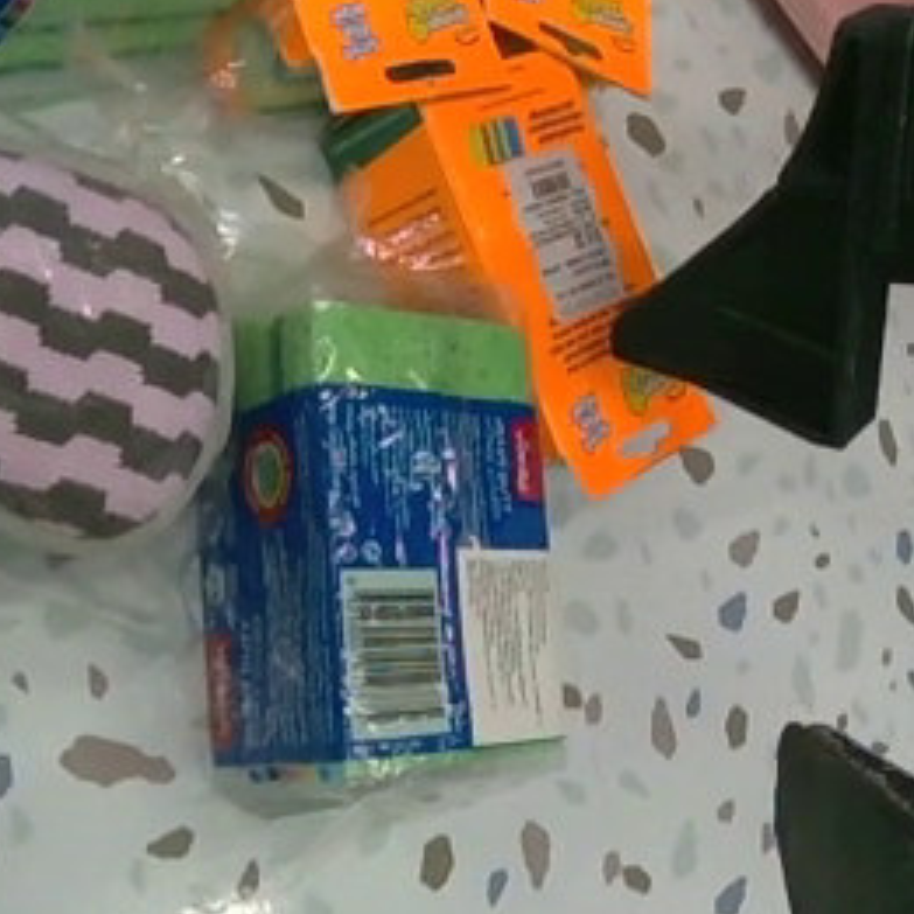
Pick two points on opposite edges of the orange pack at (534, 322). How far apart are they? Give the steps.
True span: about 12.0 cm
Edges: (446, 104), (602, 491)
Span in pixels = sqrt((602 - 446)^2 + (491 - 104)^2) = 417 px
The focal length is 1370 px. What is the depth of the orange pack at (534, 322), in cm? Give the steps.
Depth = focal length * true span / span in pixels = 1370 * 12.0 / 417 = 39.4 cm
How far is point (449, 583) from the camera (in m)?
0.338
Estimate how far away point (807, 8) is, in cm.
56.8
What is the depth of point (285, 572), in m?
0.333
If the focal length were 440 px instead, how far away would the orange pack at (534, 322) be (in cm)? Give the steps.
Depth = focal length * true span / span in pixels = 440 * 12.0 / 417 = 12.7 cm
